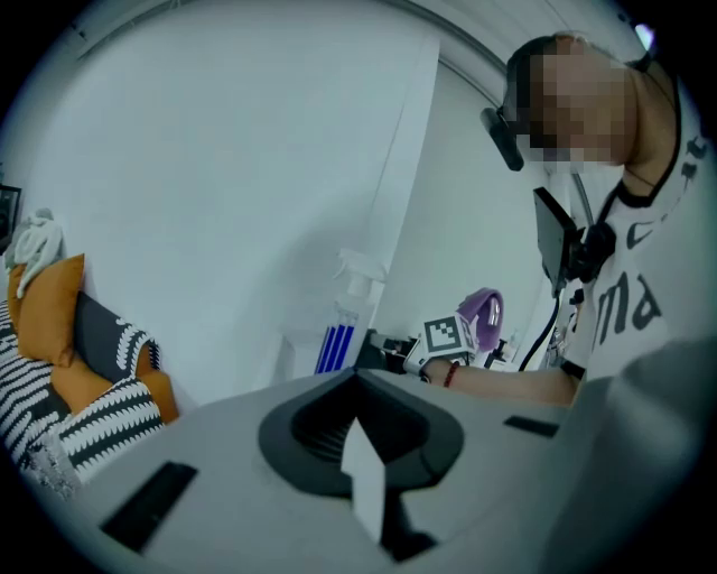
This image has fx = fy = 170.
Comparing the surface at x=415, y=357 with the surface at x=331, y=221, the object at greater depth is the surface at x=331, y=221.
The z-distance from the camera to the surface at x=457, y=243 is 70.8 cm.
Of the surface at x=277, y=372 and the surface at x=287, y=170, the more distant from the viewpoint is the surface at x=287, y=170.
Of the pair the surface at x=448, y=305 and the surface at x=269, y=353, the one farther out is the surface at x=448, y=305.
The Euclidean distance from the surface at x=269, y=353 to the surface at x=287, y=170 measures 42.3 cm.
